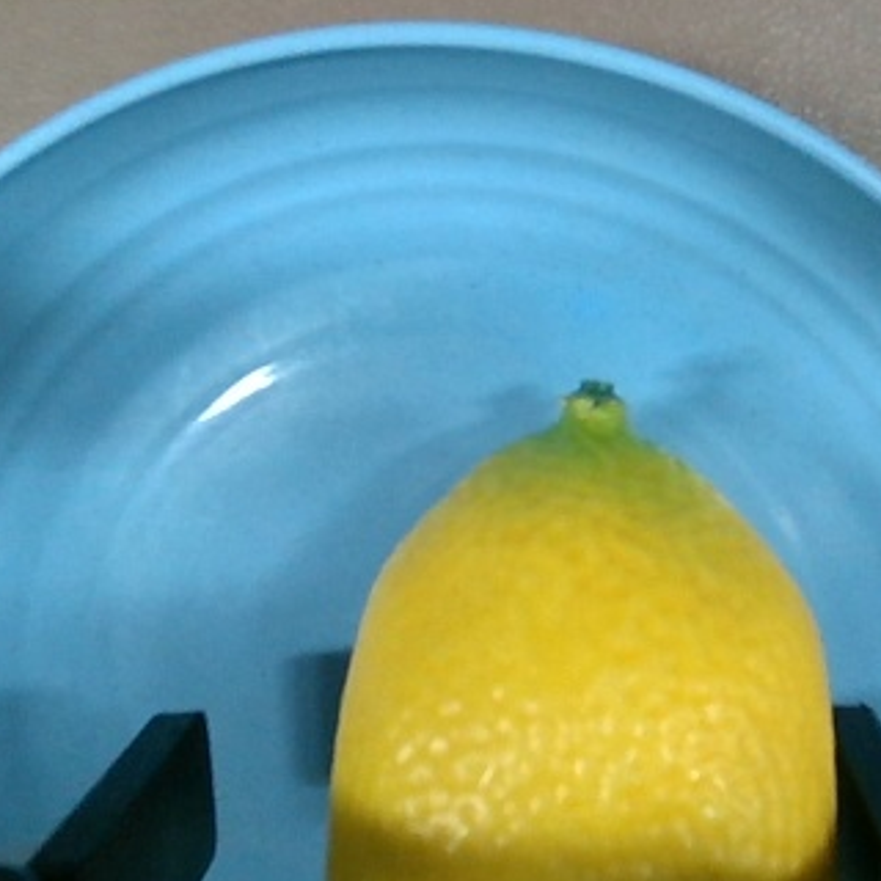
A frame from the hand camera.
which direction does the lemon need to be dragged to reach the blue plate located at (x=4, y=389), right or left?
Left.
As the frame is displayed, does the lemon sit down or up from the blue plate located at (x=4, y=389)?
Down.
